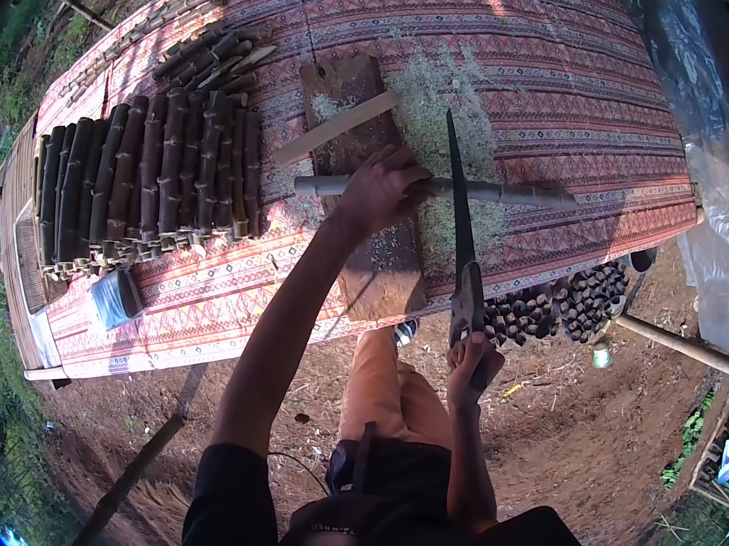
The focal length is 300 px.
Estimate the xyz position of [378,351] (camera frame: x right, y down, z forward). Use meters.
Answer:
(0.035, 0.197, 0.735)

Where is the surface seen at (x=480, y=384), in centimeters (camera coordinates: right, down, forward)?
(14.0, 13.7, 33.1)

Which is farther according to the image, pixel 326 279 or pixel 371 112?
pixel 371 112

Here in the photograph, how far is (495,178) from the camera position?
0.44 meters

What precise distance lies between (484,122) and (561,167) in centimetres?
16.9

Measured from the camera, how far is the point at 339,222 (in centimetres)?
35.9

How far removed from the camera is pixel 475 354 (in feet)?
1.06

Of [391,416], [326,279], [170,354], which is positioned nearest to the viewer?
[326,279]

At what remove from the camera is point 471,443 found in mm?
349

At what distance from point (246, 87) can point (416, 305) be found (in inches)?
18.42

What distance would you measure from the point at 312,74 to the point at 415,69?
170 mm

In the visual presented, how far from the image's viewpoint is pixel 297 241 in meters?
0.47

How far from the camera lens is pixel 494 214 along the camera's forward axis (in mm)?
453

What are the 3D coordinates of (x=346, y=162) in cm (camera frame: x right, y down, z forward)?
(-2.7, -16.2, 42.1)

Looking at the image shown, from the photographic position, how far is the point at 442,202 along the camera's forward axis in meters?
0.44

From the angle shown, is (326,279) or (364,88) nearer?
(326,279)

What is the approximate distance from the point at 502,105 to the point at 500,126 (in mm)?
44

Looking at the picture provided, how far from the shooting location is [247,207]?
0.43m

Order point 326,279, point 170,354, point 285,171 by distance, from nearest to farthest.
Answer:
point 326,279 → point 285,171 → point 170,354

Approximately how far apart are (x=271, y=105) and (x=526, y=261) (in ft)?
1.66

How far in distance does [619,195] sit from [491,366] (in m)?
0.47

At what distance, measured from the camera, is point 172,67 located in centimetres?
38.4

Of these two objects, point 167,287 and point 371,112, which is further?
point 167,287
